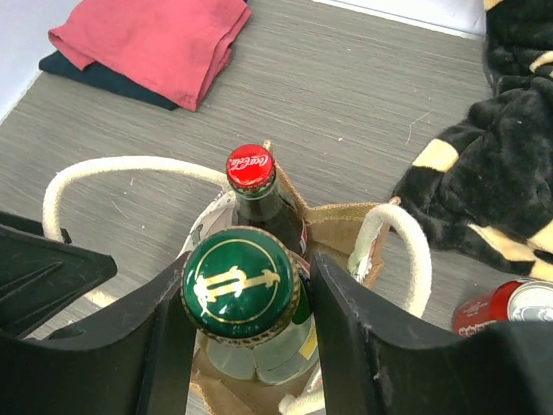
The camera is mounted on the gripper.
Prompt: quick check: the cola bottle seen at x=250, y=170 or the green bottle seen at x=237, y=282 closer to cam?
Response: green bottle

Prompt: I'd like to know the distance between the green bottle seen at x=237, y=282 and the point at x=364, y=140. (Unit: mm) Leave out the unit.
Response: 421

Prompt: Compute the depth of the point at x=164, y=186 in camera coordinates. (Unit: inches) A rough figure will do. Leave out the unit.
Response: 19

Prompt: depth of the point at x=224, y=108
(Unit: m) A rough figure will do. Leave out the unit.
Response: 0.53

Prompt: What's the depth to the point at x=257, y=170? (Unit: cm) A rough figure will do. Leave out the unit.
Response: 21

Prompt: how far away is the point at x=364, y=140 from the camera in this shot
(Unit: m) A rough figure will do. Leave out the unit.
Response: 0.49

